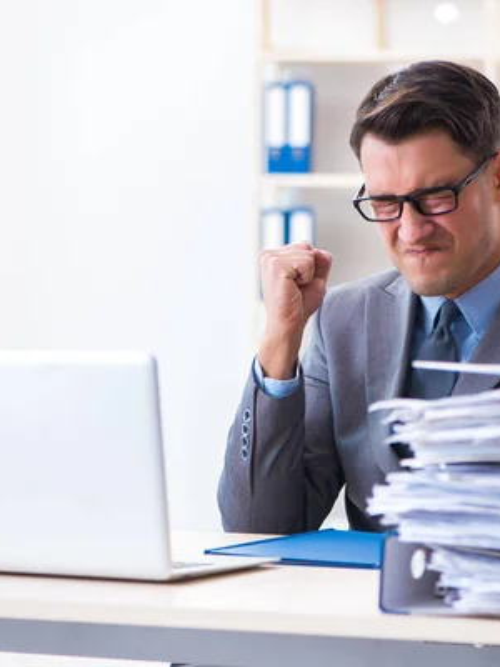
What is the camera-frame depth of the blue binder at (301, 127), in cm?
702.4
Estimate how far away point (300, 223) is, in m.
7.004
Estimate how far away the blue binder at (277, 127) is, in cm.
704.3
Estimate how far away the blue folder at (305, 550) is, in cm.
321.7
